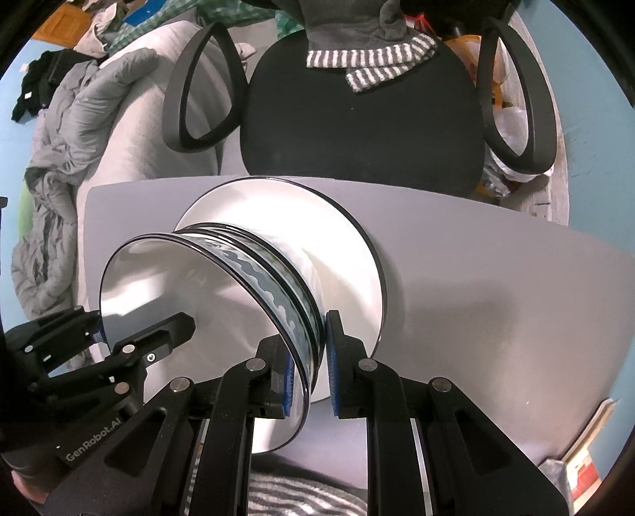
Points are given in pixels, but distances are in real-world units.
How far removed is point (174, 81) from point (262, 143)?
0.202m

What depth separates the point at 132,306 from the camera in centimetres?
10.9

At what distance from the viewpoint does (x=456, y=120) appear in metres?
0.307

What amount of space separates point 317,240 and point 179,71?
0.380 metres

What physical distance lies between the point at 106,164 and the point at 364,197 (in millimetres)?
857

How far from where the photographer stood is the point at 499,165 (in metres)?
0.425

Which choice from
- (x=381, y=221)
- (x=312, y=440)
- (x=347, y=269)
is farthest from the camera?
(x=312, y=440)

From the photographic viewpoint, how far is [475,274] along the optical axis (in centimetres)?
15.8

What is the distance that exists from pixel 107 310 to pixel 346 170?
37.4cm

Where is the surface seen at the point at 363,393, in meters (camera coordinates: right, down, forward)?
(0.018, 0.043, 0.069)

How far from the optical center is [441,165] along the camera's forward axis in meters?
0.332

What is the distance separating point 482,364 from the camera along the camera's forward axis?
0.163 meters

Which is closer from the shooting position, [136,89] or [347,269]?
[347,269]

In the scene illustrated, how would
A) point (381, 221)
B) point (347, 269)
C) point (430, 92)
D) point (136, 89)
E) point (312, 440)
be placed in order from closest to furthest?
point (347, 269) → point (381, 221) → point (312, 440) → point (430, 92) → point (136, 89)

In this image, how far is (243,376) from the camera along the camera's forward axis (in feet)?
0.233

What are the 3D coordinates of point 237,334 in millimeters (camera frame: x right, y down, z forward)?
(-46, 49, 154)

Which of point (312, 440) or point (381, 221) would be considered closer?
point (381, 221)

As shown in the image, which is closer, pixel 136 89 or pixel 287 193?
pixel 287 193

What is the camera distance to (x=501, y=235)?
14.8 centimetres

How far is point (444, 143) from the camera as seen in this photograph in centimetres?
32.3

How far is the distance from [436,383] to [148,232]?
288 mm

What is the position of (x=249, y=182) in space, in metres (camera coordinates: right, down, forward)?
(-0.041, -0.054, 0.164)

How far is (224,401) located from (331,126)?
16.34 inches
